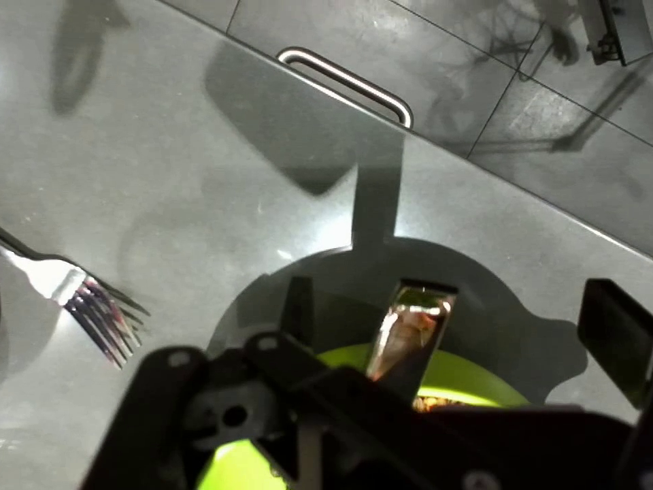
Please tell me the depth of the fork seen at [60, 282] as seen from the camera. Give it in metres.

Roughly 0.273 metres.

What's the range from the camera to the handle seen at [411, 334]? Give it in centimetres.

15.9 centimetres from the camera.

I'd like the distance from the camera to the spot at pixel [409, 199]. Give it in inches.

10.0 inches.

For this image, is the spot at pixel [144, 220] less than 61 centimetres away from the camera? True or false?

true

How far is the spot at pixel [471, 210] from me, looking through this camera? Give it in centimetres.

That's 25.3 centimetres.

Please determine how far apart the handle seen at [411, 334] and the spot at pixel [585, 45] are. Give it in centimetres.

Estimated: 115.5 centimetres.

